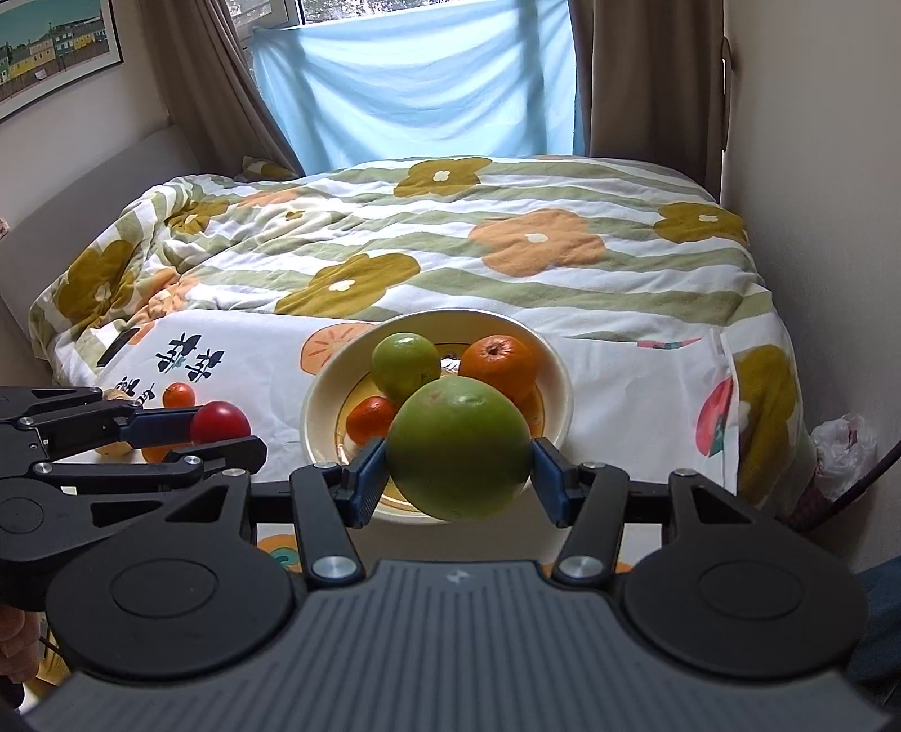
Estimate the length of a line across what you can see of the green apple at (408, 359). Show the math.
Actual span ~ 5.4 cm
Edges: (375, 383), (432, 343)
Span in the image = sqrt((432 - 375)**2 + (383 - 343)**2) = 70 px
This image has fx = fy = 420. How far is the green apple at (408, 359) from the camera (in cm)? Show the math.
Depth = focal length * actual span / span in the image = 420 * 5.4 / 70 = 32.4 cm
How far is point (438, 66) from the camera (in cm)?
132.0
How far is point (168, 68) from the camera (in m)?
1.22
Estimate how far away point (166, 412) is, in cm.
16.6
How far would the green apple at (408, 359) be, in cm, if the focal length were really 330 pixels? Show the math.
Depth = focal length * actual span / span in the image = 330 * 5.4 / 70 = 25.5 cm
